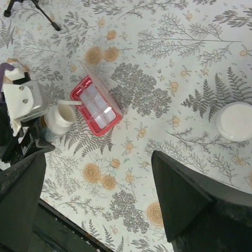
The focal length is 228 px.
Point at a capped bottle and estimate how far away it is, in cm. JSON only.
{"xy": [238, 122], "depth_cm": 26.4}
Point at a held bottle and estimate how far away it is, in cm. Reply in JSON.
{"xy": [60, 118], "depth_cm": 36.8}
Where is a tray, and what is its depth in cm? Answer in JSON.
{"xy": [97, 107], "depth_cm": 45.2}
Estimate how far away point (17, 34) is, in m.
0.58
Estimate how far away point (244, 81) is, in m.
0.34
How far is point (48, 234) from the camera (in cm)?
50.1
